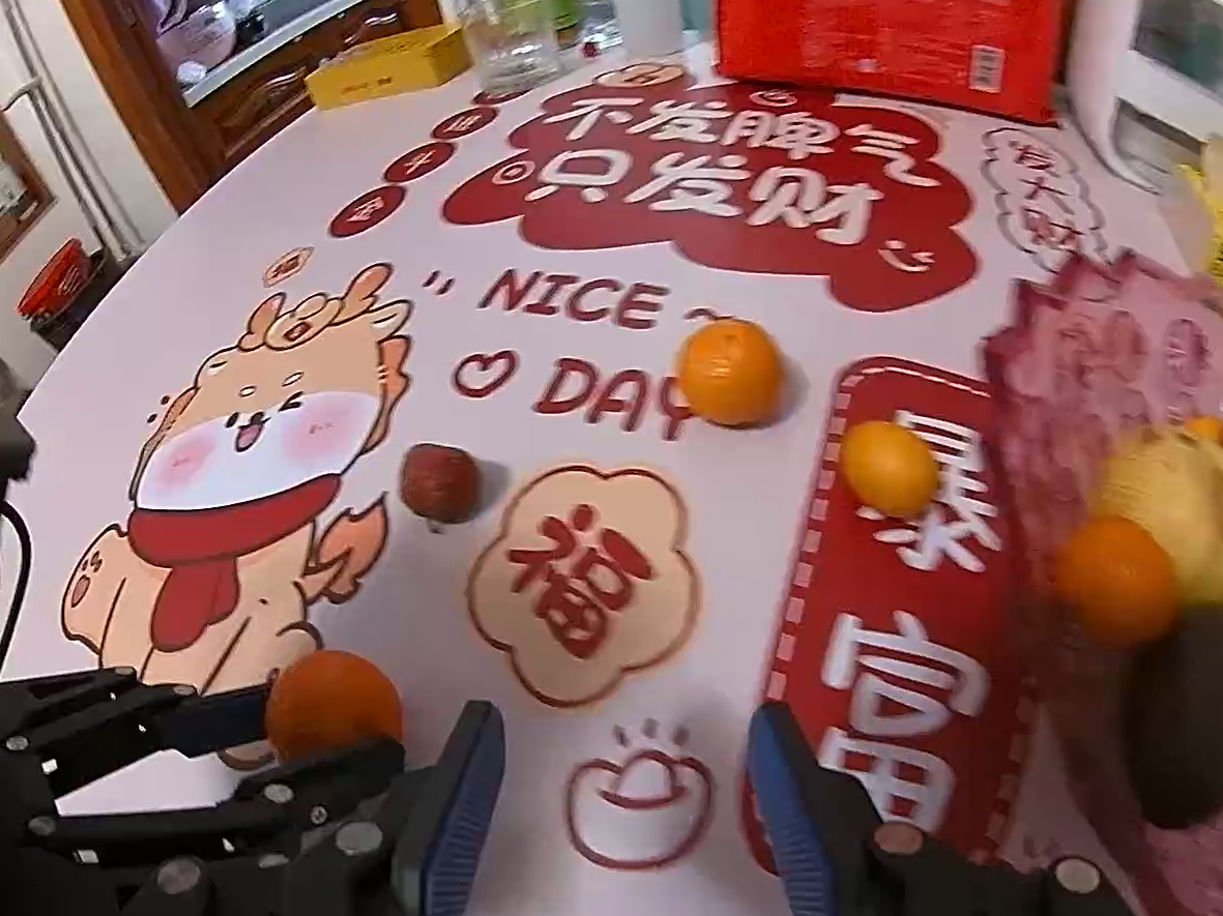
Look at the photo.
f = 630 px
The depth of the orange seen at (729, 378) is 216 mm.
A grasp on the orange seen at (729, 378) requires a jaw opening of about 38 mm.
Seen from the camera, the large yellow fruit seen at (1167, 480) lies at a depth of 137 mm.
